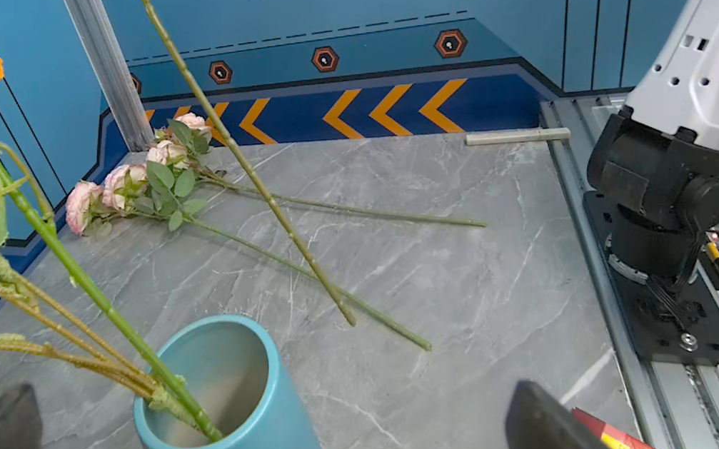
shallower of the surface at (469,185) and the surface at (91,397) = surface at (91,397)
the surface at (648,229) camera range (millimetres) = 477
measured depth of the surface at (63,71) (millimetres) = 726
